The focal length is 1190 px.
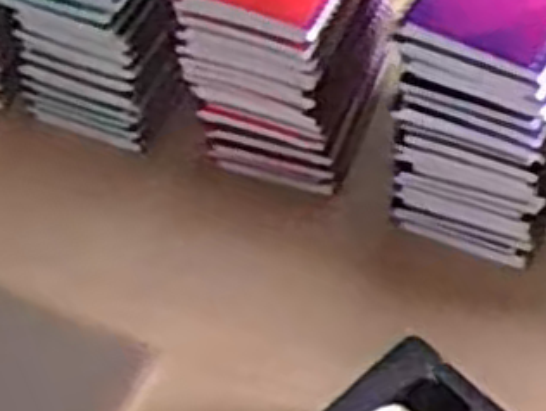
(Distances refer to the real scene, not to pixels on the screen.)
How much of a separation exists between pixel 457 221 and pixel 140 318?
0.690ft

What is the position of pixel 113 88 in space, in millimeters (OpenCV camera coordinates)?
(-108, -79, 804)

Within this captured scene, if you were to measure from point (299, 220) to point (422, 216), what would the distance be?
3.25 inches

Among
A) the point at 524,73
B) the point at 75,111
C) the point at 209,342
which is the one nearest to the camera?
the point at 524,73

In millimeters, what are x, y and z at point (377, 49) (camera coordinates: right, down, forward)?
(74, -110, 842)

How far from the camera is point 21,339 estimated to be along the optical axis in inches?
28.82

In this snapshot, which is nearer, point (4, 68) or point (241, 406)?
point (241, 406)

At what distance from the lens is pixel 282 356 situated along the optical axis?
72.6 centimetres

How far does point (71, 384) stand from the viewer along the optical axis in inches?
28.18

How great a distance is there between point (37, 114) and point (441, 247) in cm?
30.8

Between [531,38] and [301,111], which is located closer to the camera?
[531,38]

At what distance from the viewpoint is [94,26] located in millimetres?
760

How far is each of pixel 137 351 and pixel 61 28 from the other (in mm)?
221

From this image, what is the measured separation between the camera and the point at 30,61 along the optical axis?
0.829m

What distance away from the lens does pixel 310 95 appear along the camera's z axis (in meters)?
0.736

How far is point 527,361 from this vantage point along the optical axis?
0.728 metres

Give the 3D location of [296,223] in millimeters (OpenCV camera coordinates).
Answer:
(16, 12, 798)

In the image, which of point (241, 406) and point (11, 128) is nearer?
point (241, 406)

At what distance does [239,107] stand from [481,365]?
0.226 m

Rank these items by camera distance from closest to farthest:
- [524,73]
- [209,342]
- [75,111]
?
[524,73] → [209,342] → [75,111]

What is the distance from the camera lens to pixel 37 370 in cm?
72.0

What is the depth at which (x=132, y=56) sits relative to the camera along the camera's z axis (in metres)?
0.778

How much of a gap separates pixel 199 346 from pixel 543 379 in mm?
209
